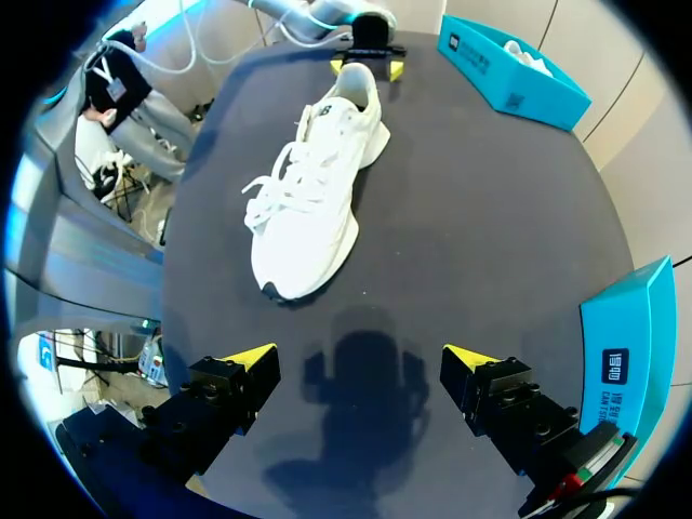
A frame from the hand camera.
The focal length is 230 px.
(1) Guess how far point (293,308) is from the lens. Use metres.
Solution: It's about 0.244 metres away.
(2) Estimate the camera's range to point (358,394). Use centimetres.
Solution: I'd say 21.8 centimetres.
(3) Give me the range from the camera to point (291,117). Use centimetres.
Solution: Estimated at 33.0 centimetres.
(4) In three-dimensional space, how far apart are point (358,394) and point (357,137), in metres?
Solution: Estimated: 0.273 metres.
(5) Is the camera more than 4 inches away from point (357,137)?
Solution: Yes.
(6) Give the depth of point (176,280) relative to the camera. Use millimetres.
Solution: Around 256 millimetres.
